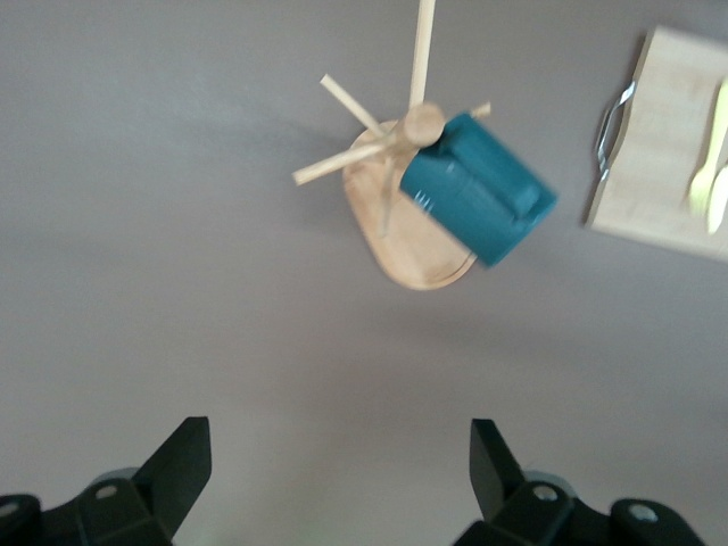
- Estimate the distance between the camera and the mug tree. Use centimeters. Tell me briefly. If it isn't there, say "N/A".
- Roughly 56.2 cm.
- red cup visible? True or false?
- False.
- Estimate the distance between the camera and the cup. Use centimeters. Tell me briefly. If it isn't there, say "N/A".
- 30.0 cm, roughly.
